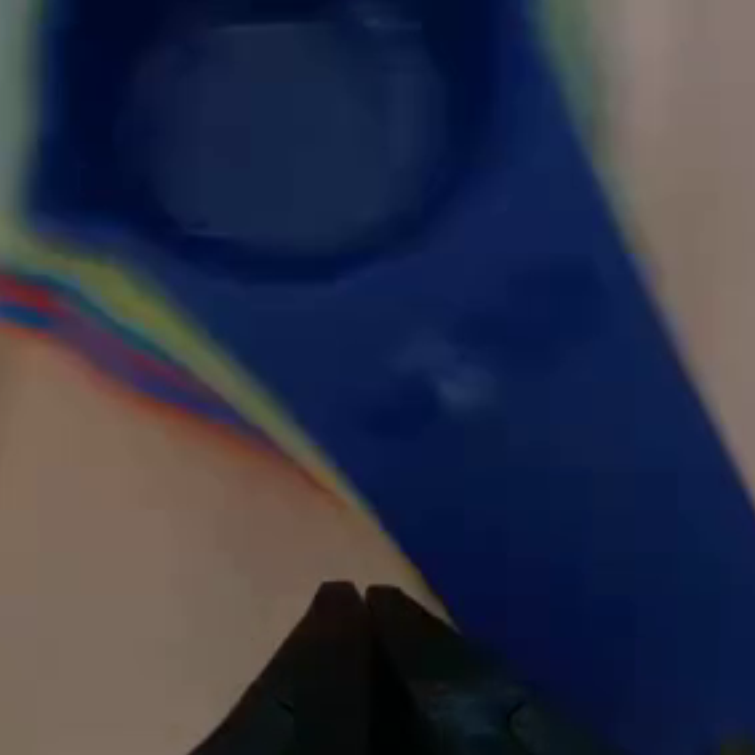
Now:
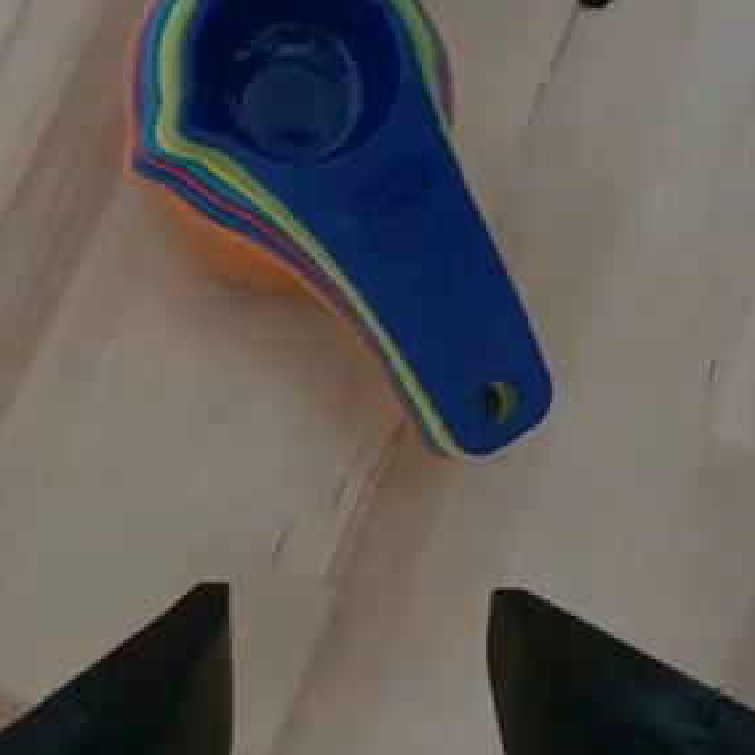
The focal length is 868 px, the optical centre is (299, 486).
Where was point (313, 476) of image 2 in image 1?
hidden
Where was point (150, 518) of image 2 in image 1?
out of view
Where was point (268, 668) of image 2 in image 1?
out of view
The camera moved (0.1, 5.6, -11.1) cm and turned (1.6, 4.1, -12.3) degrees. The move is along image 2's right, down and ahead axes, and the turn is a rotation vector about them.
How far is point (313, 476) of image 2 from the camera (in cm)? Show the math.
Match in image 1: hidden, so can't triangulate
Estimated depth ~ 26.6 cm
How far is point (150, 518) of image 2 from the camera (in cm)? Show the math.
Match in image 1: out of view, so can't triangulate
Estimated depth ~ 26.1 cm
